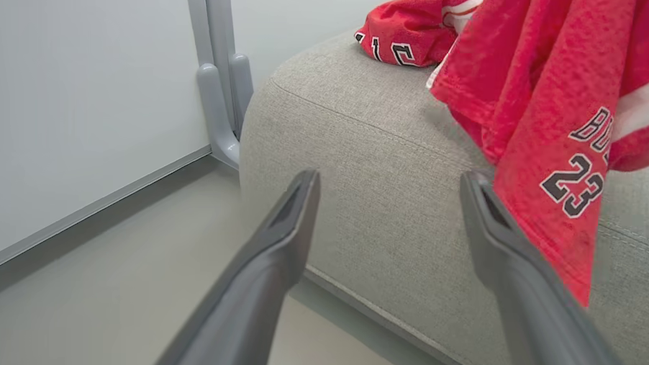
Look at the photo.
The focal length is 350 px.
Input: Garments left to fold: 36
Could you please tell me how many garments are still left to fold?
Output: There are 36 garments left to fold.
Input: What is the range offset of the surface at (177, 197) behind the seat at pixel (380, 153)? I need it in centimetres. Answer in a sentence.
Output: The surface at (177, 197) is 40 cm farther back.
Input: In terms of distance from the camera, does the surface at (214, 116) exceed the surface at (337, 197)?
Output: yes
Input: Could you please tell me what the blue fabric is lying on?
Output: The fabric is red, on a grey upholstered surface.
Input: Kindly provide the distance between the seat at pixel (380, 153) and the surface at (586, 222). I need it in centimetres. Tell me briefly.
Output: Estimated: 19 cm.
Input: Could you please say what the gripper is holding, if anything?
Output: Nothing; it appears empty.
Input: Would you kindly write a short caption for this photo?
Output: Red sportswear draped over grey upholstery
